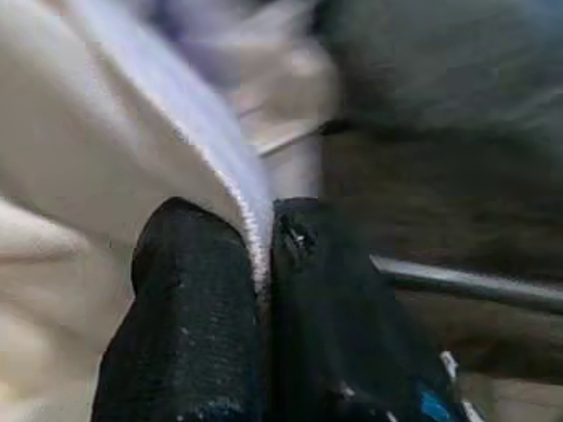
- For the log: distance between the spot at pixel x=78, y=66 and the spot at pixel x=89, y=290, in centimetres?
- Approx. 3.7 centimetres
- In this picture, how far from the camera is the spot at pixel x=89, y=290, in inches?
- Approx. 4.1 inches
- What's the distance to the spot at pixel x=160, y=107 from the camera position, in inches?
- Approx. 3.3 inches
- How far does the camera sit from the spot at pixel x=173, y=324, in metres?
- Approx. 0.066 metres
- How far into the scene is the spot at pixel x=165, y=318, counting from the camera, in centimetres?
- Approx. 6.7 centimetres
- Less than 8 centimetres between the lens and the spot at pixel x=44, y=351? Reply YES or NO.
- NO
